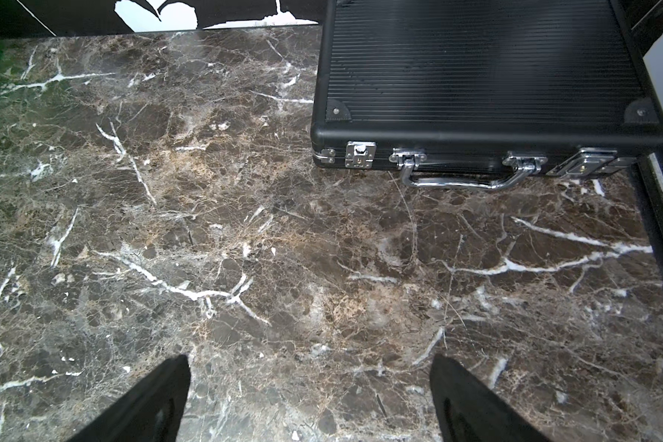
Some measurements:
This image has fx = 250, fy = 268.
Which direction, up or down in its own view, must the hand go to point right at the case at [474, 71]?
Up.
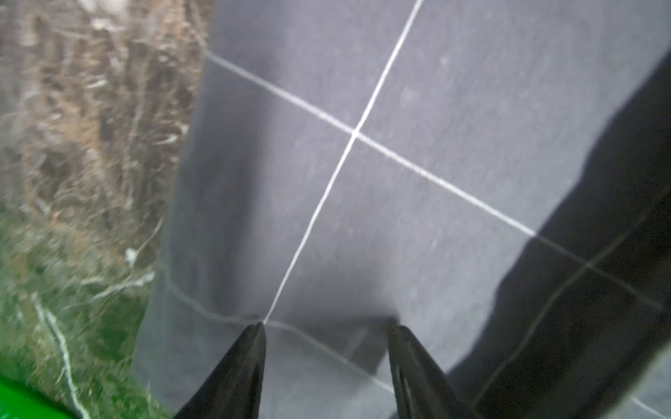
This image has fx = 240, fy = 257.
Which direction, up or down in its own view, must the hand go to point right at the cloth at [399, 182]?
Up.
